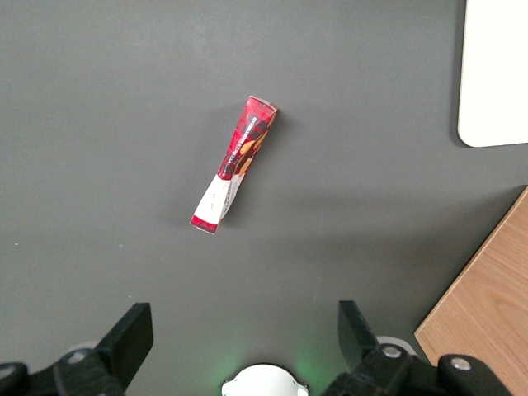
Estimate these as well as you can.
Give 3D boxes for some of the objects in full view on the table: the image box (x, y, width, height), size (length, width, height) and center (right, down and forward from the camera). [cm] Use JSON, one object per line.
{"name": "red snack bar packet", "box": [190, 96, 89, 137], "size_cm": [20.8, 4.2, 11.4], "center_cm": [-4.3, -5.4, 50.3]}

